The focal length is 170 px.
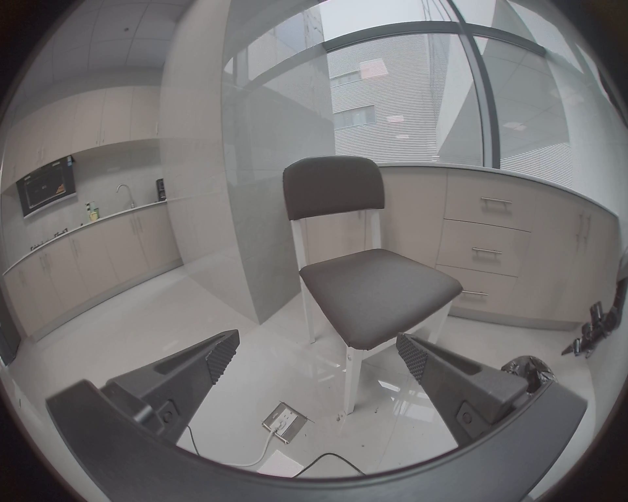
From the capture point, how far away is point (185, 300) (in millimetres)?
1098

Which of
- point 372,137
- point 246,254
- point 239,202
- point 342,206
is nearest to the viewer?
point 342,206

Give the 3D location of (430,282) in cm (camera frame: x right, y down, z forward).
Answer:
(31.3, 8.3, 39.8)

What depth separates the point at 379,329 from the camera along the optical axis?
0.29 metres

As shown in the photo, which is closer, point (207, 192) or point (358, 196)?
point (358, 196)

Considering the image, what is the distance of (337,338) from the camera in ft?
2.59

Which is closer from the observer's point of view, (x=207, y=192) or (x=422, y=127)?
(x=207, y=192)

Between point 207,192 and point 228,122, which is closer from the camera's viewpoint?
point 228,122

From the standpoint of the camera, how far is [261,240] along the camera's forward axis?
824mm

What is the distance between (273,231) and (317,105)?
38.56 inches

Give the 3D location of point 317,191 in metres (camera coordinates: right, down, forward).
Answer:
(0.011, -0.193, 0.527)

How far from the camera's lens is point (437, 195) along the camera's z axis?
622 mm

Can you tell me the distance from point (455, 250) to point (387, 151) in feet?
2.88

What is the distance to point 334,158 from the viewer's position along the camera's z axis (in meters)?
0.53

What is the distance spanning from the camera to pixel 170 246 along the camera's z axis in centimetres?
157.0

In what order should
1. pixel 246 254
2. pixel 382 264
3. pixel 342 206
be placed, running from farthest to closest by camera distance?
pixel 246 254 > pixel 342 206 > pixel 382 264

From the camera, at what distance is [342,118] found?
1173 mm

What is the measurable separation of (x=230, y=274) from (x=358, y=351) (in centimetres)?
77.6

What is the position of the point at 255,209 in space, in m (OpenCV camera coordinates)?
(-0.274, -0.198, 0.759)

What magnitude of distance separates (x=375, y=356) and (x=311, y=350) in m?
0.30

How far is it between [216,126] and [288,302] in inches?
40.71

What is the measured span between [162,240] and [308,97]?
1.94 metres

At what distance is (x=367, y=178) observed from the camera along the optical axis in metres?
0.58
